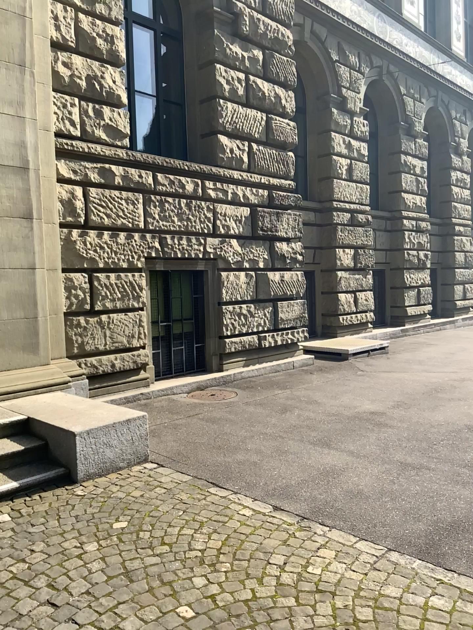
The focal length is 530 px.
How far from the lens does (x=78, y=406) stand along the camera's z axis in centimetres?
464

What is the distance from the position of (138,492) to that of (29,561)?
3.24 ft

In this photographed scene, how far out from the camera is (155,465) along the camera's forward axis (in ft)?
14.4

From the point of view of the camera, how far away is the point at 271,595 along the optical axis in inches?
99.3

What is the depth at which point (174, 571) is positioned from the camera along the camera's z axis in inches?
108

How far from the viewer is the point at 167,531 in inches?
124

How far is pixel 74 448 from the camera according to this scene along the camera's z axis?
13.2 feet

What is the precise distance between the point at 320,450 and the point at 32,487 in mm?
2305

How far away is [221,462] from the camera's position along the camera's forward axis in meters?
4.27

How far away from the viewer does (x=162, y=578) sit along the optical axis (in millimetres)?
2684

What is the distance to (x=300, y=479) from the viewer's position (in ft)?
12.8

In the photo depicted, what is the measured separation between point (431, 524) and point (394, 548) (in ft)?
1.38

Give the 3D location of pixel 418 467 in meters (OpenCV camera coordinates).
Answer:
(1.43, 1.24, 4.10)

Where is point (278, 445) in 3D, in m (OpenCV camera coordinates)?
(0.38, 1.21, 4.62)

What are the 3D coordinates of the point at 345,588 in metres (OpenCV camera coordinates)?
(0.54, 1.38, 2.59)
